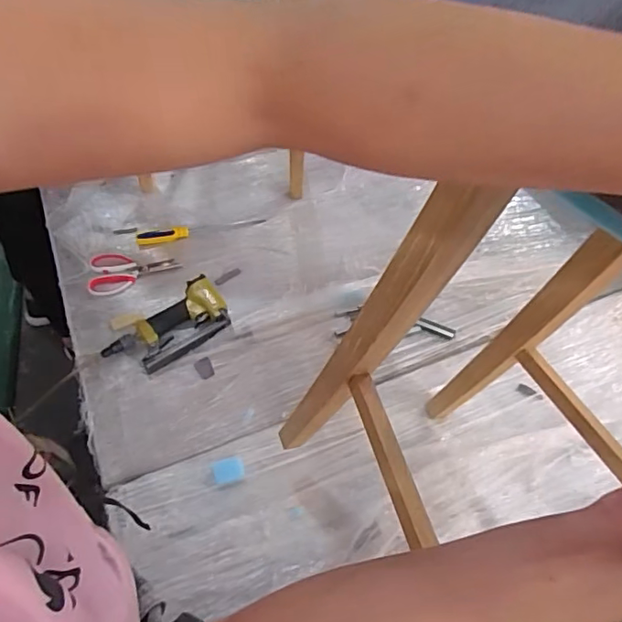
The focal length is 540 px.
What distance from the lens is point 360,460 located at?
0.877 metres

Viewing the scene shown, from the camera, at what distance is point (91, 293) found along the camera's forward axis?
1.084m

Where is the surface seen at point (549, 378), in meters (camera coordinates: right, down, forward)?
(0.331, 0.093, 0.743)

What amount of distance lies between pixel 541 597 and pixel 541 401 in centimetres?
74.5

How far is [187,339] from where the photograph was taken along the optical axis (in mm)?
1009

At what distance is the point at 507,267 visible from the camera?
3.765 feet

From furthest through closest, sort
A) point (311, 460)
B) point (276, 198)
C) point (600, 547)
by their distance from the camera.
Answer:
1. point (276, 198)
2. point (311, 460)
3. point (600, 547)

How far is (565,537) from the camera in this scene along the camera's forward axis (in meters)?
0.293

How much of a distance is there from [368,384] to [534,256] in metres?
0.717

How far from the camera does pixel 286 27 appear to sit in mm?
222

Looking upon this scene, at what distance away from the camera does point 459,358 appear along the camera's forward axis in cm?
103.0

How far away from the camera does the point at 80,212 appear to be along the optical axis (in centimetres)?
121.7

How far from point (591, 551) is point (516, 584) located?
1.68 inches

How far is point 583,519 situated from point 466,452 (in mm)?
625

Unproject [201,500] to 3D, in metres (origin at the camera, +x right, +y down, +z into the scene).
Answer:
(-0.171, 0.297, 0.838)

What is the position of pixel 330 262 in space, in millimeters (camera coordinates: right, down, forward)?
(42, -106, 1155)

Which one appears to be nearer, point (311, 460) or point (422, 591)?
point (422, 591)

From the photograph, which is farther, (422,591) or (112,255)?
(112,255)

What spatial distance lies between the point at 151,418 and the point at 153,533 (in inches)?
7.58

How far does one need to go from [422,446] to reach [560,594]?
639 mm

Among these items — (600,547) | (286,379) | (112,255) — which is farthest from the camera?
(112,255)

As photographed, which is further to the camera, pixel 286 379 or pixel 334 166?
pixel 334 166

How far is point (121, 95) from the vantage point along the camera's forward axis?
21.1cm
